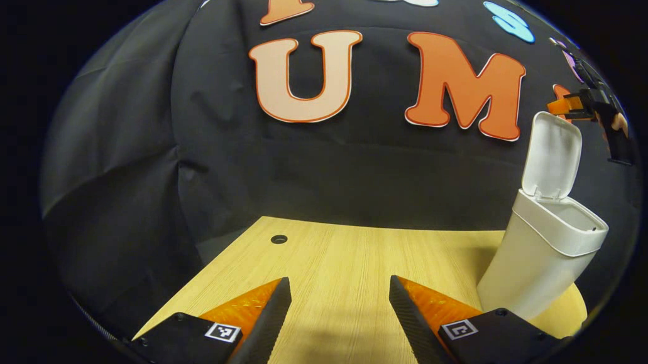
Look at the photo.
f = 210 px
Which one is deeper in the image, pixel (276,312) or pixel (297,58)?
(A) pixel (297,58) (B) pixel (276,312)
(A)
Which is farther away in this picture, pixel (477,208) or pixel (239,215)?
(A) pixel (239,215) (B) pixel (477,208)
(A)
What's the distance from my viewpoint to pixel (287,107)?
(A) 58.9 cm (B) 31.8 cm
(B)
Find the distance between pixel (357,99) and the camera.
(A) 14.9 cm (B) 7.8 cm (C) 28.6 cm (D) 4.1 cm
(C)
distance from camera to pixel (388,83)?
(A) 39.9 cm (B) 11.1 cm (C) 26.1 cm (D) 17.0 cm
(C)
